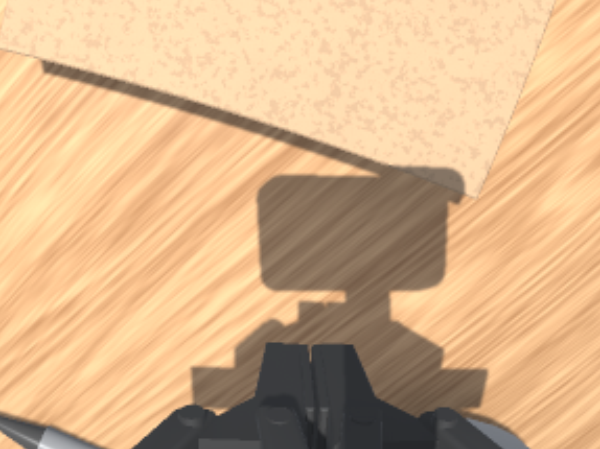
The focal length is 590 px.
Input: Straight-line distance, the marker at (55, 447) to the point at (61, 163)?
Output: 133 millimeters
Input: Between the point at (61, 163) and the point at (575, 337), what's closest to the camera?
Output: the point at (61, 163)
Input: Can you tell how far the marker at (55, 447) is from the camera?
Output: 244 millimeters
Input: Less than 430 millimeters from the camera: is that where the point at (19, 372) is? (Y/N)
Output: Y
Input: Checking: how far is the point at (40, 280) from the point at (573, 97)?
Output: 237 millimeters
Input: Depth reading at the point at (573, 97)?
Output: 222 millimeters
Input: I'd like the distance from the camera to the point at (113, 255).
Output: 231 millimeters
